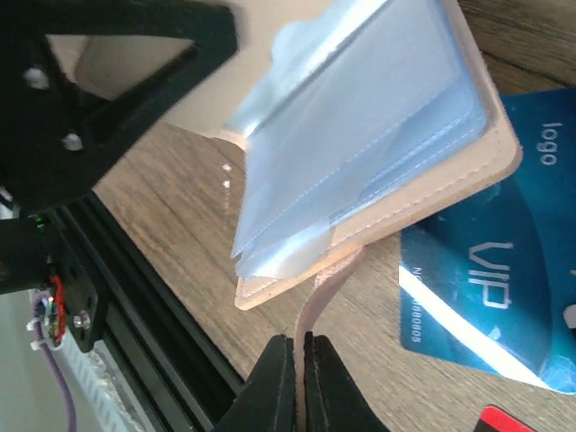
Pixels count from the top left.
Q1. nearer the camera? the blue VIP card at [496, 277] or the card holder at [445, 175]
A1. The card holder is in front.

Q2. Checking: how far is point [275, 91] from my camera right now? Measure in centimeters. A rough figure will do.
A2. Maybe 15 centimeters.

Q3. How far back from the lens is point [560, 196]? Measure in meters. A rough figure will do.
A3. Maybe 0.11 meters.

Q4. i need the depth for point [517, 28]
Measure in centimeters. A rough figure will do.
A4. 11 centimeters from the camera.

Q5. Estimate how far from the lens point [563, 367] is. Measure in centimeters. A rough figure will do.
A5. Looks like 11 centimeters.

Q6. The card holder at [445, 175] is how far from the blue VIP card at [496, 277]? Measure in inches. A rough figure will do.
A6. I'd say 2 inches.

